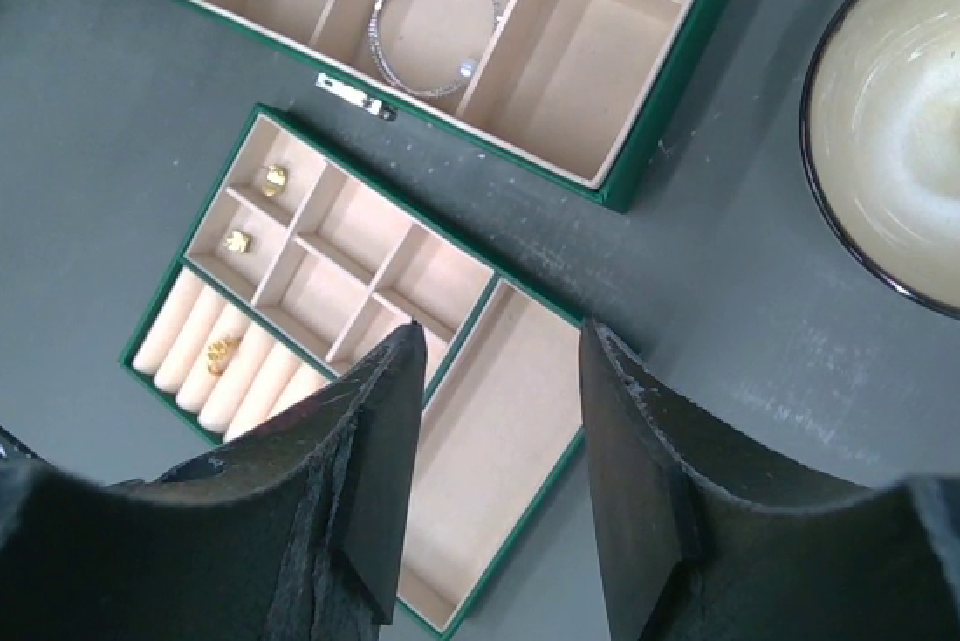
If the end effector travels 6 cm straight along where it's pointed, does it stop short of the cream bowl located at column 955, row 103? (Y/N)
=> Y
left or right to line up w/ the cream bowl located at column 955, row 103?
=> Confirmed: right.
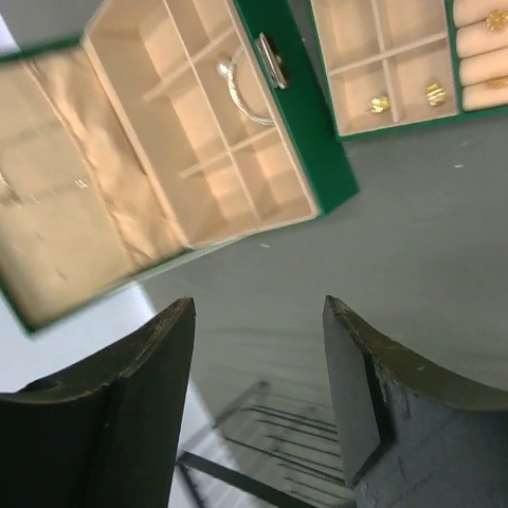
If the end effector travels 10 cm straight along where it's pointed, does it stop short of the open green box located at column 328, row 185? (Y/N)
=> Y
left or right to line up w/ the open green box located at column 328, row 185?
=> Confirmed: right.
